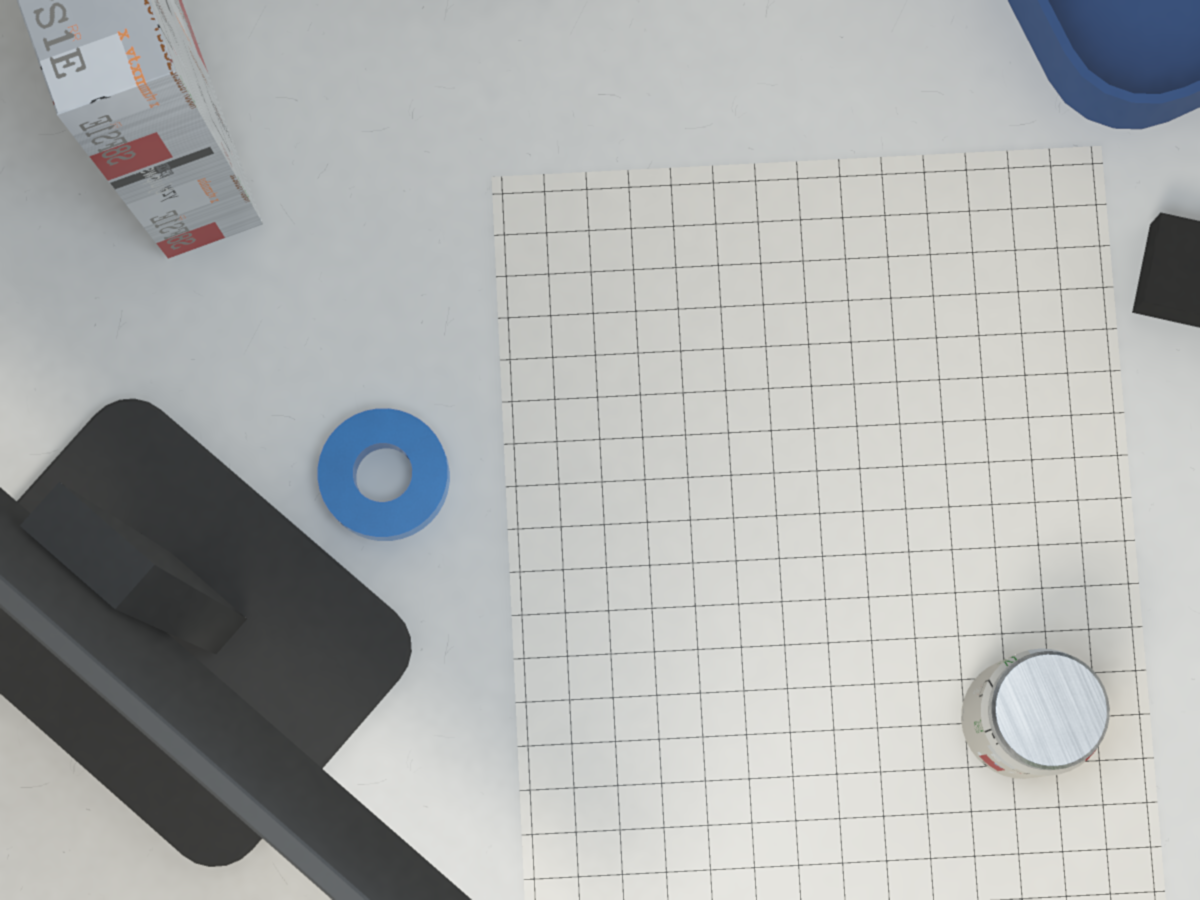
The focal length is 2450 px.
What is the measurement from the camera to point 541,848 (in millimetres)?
1298

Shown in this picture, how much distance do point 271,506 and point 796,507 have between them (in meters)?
0.28

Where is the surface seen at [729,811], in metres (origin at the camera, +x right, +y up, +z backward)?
(0.069, -0.192, -1.301)

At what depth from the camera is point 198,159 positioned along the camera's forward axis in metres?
1.21

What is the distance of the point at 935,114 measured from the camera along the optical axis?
136.1 centimetres

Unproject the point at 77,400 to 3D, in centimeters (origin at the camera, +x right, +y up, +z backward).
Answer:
(-28.6, 2.7, -133.8)

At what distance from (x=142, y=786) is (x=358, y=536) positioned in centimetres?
17.5

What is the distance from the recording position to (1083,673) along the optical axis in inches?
47.86

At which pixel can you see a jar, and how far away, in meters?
[1035, 714], 1.213 meters

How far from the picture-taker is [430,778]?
1.31 metres

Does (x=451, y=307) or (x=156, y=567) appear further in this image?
(x=451, y=307)

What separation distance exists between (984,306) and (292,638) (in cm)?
41.7

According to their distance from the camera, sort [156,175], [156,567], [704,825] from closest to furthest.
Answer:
[156,567] < [156,175] < [704,825]

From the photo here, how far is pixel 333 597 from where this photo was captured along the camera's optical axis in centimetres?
131.1

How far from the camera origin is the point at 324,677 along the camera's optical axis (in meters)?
1.30

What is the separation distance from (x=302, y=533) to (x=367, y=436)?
0.207 ft

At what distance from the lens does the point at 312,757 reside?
129.8 centimetres
